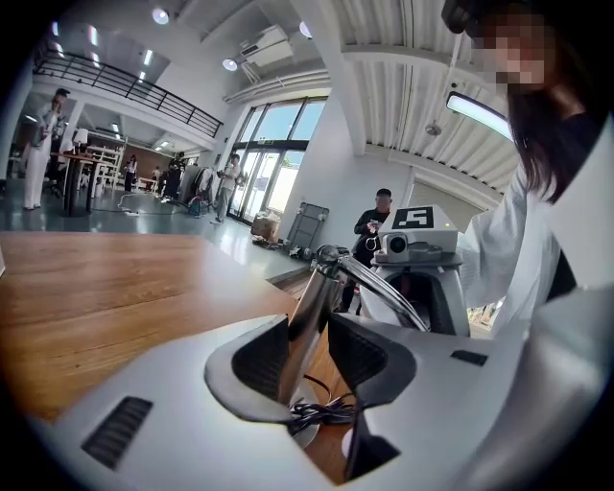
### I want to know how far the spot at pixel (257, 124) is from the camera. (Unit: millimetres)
4296

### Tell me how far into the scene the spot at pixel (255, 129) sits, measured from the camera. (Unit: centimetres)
433.9

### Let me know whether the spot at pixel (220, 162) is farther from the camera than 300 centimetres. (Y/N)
Y.

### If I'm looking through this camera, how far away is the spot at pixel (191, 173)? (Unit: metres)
4.549

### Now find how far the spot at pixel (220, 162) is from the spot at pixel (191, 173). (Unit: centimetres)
138.7

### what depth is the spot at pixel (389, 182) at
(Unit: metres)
2.516

